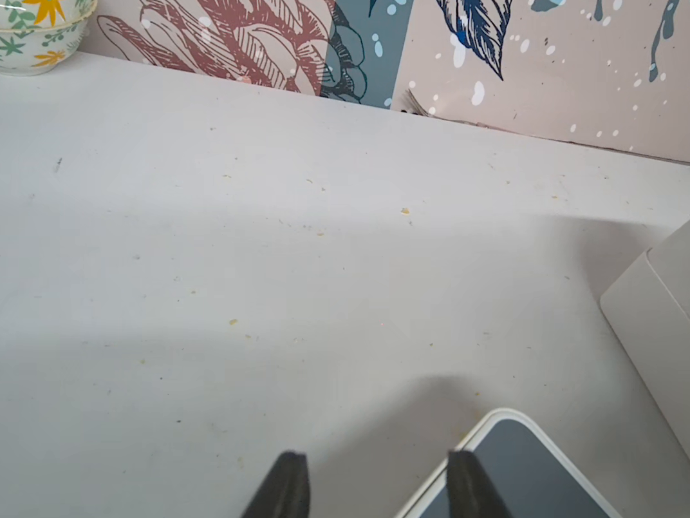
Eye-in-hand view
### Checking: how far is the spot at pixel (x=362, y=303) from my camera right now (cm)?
30.7

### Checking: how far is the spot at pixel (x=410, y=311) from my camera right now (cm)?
31.2

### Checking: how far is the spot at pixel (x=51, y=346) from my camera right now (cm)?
24.4

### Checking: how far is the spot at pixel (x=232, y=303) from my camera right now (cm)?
28.3

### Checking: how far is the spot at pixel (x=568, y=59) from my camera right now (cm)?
52.2

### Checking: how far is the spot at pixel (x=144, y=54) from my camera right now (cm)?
44.4

